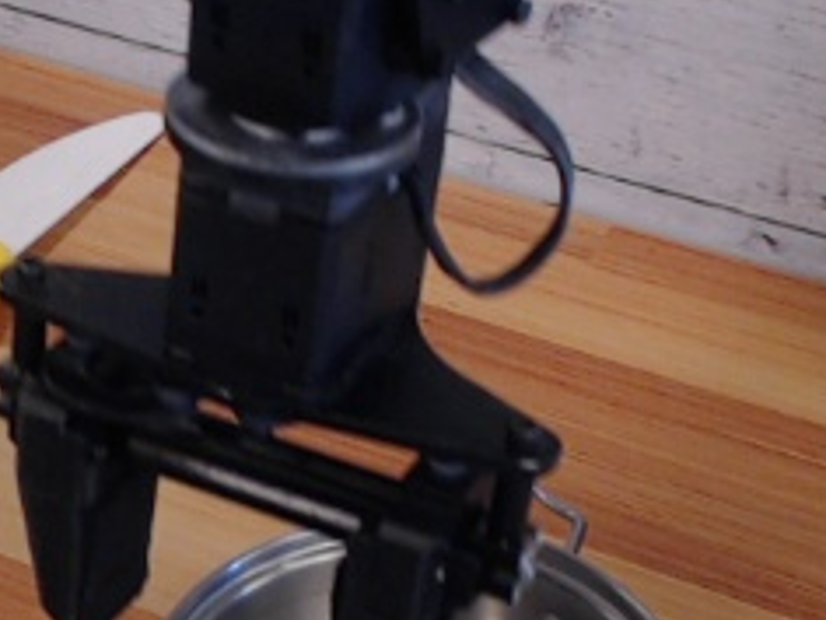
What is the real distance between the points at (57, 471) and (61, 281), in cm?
3.3
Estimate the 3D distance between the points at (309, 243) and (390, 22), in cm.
3.5
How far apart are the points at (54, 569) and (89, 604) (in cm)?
1.1
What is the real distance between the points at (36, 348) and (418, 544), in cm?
8.0
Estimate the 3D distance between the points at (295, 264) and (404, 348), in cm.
3.7
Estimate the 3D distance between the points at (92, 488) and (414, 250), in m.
0.07
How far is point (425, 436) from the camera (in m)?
0.34
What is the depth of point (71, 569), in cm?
38.2
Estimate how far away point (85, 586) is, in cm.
38.5
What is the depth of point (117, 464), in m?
0.38
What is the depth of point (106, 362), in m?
0.37
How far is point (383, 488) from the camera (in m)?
0.35
